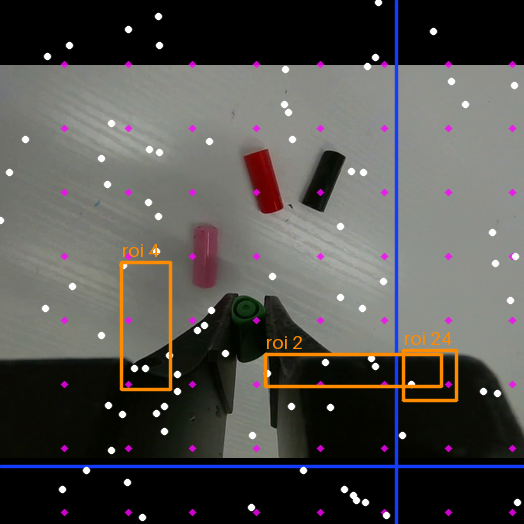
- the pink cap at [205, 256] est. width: 0.5 inches
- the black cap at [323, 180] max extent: 1.2 inches
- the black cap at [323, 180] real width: 0.5 inches
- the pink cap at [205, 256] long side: 1.3 inches
